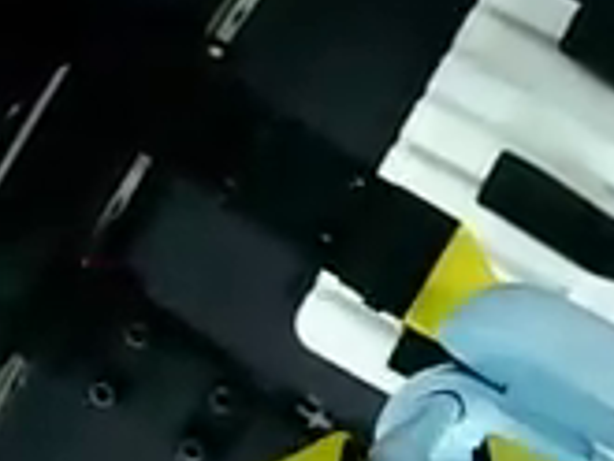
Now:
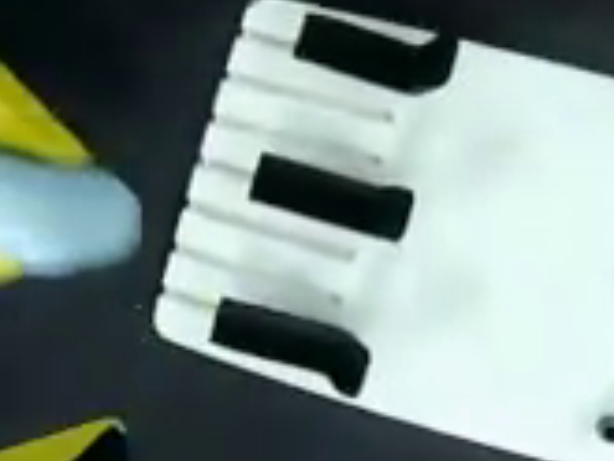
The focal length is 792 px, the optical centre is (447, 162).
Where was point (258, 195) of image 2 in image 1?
[487, 200]
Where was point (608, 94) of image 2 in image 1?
out of view
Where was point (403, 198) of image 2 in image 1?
out of view
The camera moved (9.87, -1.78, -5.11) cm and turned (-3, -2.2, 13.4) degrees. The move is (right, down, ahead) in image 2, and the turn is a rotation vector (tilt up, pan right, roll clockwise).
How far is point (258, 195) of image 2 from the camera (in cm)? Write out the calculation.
In image 1: (487, 200)
Lens distortion: small
With the camera's turn undone = (487, 200) rotated by (3, 2.2, -13.4) degrees = (520, 145)
Shift in x = 520 - 258 = 262 px
Pixels from centre = 520 - 447 = 73 px
Depth = (focal length * move right - pixels from centre * move ahead) / shift = (792 * 9.87 - 73 * (-5.11)) / 262 = (7817.04 - (-373.03)) / 262 = 8190.07 / 262 = 31.3 cm
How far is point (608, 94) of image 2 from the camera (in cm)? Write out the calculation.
In image 1: out of view, so can't triangulate
Depth by eye ~ 32.1 cm
